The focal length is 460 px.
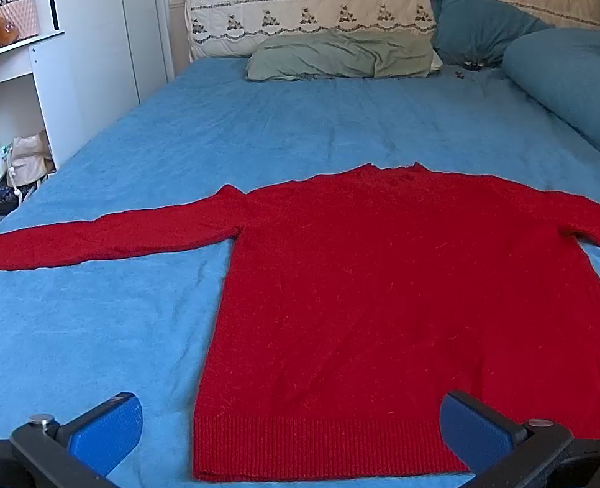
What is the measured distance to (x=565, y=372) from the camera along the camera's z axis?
1.179 feet

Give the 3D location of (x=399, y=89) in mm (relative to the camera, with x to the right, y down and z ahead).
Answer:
(288, -456, 1273)

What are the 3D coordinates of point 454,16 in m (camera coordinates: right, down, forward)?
(0.599, -0.903, 1.576)

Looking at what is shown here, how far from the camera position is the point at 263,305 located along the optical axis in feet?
1.550

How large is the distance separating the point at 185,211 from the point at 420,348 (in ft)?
1.357

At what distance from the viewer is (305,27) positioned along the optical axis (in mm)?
1767

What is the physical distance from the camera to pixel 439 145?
86.2 centimetres

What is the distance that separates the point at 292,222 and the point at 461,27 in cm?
139.7

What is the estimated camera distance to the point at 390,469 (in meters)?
0.301

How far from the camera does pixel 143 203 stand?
28.03 inches

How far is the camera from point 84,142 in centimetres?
127.6

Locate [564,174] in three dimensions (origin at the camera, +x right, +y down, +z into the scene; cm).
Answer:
(47.8, -13.7, 73.0)

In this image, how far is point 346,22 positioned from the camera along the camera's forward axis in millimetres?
1739

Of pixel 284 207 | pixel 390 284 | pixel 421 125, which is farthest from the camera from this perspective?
pixel 421 125

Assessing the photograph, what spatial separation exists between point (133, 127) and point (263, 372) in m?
0.905

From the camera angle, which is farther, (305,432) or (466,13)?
(466,13)

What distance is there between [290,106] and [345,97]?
0.547 feet

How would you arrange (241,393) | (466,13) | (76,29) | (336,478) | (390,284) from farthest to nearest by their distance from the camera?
(466,13), (76,29), (390,284), (241,393), (336,478)

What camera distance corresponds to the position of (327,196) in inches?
26.81

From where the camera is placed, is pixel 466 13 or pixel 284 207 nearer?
pixel 284 207

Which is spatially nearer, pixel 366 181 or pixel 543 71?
pixel 366 181

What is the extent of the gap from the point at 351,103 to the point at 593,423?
988mm
